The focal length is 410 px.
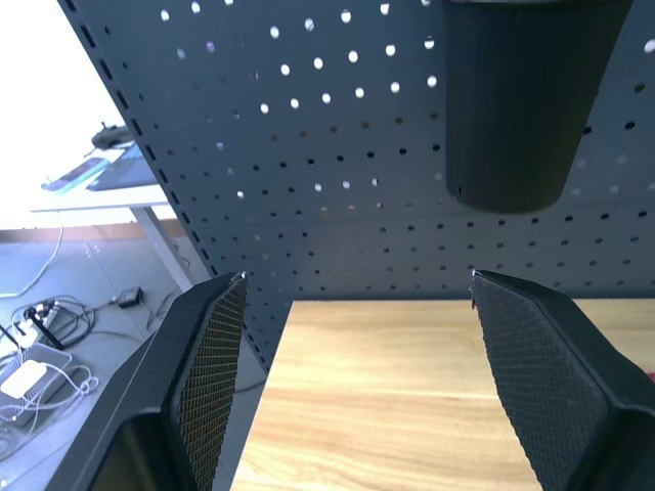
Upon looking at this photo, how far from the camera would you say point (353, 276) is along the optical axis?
41.9 centimetres

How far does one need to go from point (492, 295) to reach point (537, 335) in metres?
0.02

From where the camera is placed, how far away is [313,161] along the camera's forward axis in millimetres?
335

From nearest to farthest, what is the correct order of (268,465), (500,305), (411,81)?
(500,305), (411,81), (268,465)

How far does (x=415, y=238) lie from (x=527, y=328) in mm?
294

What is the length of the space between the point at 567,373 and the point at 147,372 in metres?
0.07

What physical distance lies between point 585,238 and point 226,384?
33.6 centimetres

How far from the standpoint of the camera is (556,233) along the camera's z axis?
0.33 meters

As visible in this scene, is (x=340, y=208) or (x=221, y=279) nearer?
(x=221, y=279)

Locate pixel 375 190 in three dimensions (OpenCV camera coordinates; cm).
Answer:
(4.0, -4.6, 33.8)

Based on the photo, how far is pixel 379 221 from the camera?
0.36 metres

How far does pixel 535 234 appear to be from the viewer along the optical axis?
1.095ft

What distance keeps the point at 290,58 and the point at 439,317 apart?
0.26 metres

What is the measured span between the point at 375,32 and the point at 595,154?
0.565 ft

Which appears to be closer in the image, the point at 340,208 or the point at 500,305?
the point at 500,305

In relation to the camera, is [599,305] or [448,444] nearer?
[448,444]

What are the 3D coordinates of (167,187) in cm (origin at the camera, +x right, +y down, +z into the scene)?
(-16.2, -5.9, 40.8)

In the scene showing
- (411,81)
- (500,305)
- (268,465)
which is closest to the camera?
(500,305)

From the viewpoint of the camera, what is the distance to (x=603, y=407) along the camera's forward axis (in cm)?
5.9

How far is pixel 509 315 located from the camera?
0.283 feet

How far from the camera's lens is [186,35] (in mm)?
293

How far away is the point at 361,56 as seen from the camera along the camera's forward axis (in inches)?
10.40

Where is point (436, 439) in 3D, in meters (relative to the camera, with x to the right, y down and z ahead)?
(0.082, 0.146, 0.303)
